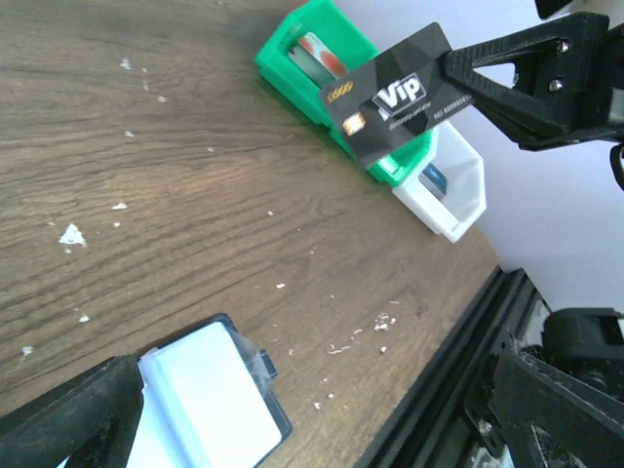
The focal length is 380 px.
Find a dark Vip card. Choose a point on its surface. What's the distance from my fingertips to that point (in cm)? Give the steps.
Where the fingertips would meet: pixel (318, 376), depth ~ 9.5 cm
Dark Vip card: pixel (397, 97), depth ~ 22.7 cm
Forward = object depth - fingertip depth = 22.7 - 9.5 = 13.2 cm
Right of the fingertips ~ 4.8 cm
Down from the fingertips ~ -11.9 cm
Distance = sqrt(forward**2 + right**2 + down**2) = sqrt(13.2**2 + 4.8**2 + (-11.9)**2) = 18.4 cm
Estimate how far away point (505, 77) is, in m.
0.687
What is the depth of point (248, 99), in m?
0.452
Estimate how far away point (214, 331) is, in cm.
27.2
